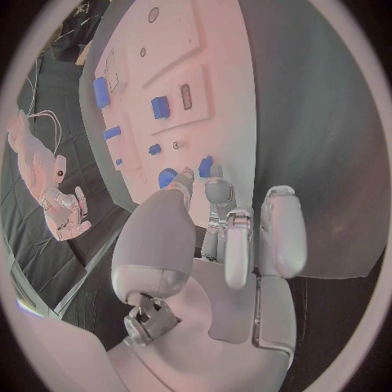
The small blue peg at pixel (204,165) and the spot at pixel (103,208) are 137.3 centimetres apart.
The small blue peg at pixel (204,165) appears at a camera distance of 13.2 centimetres.
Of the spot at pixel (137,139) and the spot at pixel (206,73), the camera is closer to the spot at pixel (206,73).
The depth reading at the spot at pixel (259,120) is 9.7 centimetres.
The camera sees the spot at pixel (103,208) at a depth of 98.3 centimetres.
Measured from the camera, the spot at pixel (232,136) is 11.7 centimetres away.
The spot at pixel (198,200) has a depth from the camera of 19.4 centimetres.
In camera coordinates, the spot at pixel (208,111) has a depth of 11.0 centimetres.
